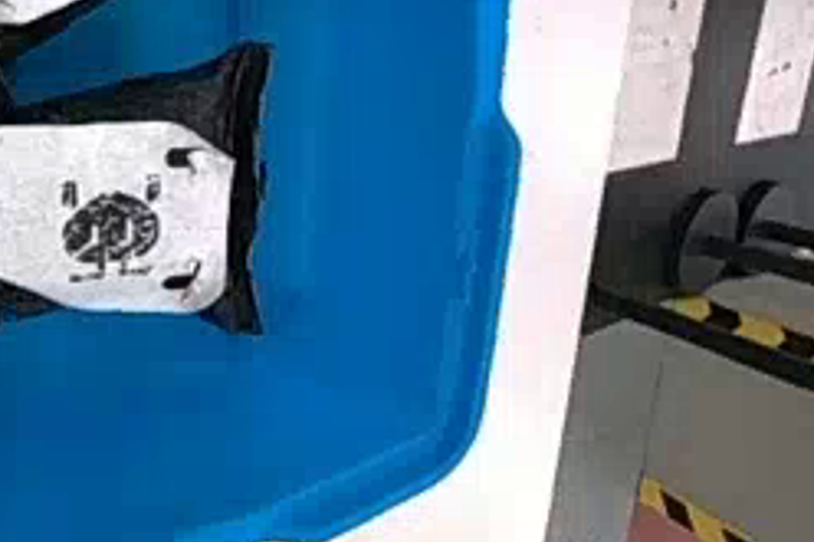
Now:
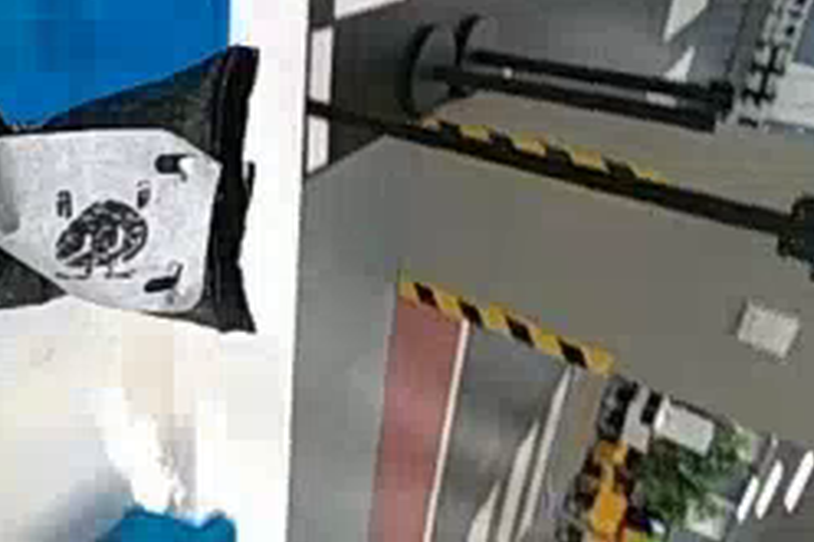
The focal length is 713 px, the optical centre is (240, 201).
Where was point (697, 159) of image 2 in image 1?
out of view
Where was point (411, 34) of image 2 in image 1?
[683, 199]
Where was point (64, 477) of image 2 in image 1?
out of view
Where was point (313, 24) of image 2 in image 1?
hidden
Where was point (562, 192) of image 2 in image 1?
out of view
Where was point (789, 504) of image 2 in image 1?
out of view
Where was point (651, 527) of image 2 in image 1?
out of view
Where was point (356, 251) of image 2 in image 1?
[588, 442]
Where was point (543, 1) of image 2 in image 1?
out of view
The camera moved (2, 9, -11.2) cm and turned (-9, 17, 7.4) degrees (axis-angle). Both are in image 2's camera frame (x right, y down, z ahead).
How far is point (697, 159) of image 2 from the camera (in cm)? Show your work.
Same point in image 1: out of view, so can't triangulate
Estimated depth ≈ 226.5 cm
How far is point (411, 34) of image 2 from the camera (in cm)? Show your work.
Same point in image 1: (683, 199)
Lens distortion: small
With the camera's turn undone = (683, 199) rotated by (9, -17, -7.4) degrees = (424, 54)
Parallax in y = 54 - 34 = 20 px
Pixels from centre = 54 - 201 = -147 px
Depth = (focal length · move down - pixels from centre · move ahead) / parallax = (713 · 9 - (-147) · (-11.2)) / 20 = (6417 - 1646.4) / 20 = 4770.6 / 20 = 238.5 cm
